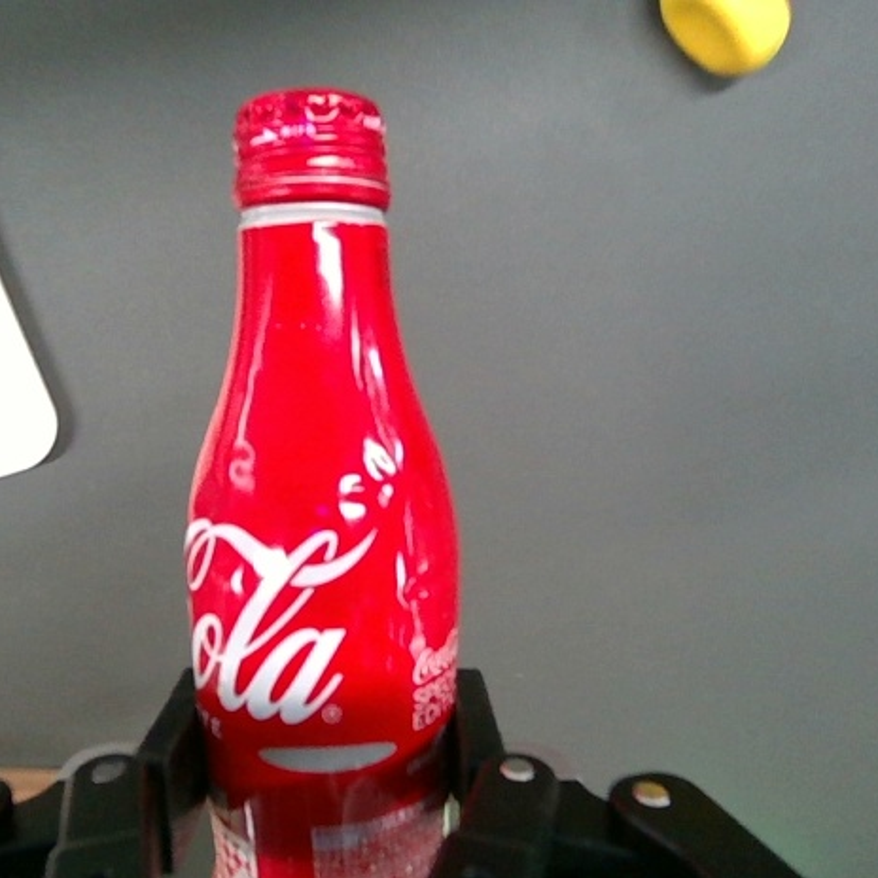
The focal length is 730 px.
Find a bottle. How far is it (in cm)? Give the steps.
Pixel: (318, 553)
Opposite edges: (192, 498), (449, 498)
Apparent size = 449 - 192 = 257 px
True size: about 4.4 cm
Distance = focal length * true size / apparent size = 730 * 4.4 / 257 = 12.5 cm
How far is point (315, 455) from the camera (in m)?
0.114
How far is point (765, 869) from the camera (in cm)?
8.4
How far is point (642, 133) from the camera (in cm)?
48.0
